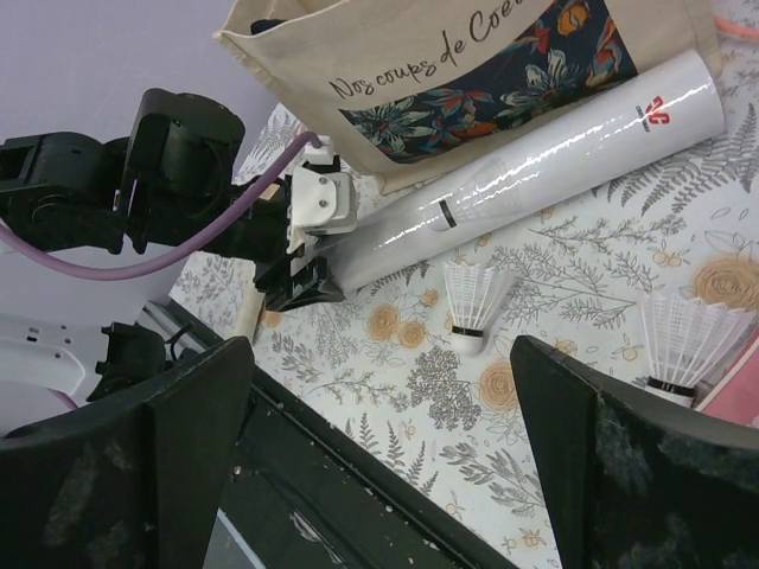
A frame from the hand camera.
The long white tube less wide than 1.2 inches? nope
Longest side of the long white tube — how long? Roughly is fine. Reply in plain English. Probably 14 inches.
Estimate the camera's range to the white shuttlecock at (478, 289). Roughly is fine. Reply in plain English. I'd say 15 inches.
Camera-to-long white tube range? Roughly is fine. Reply in plain English. The long white tube sits about 13 inches away.
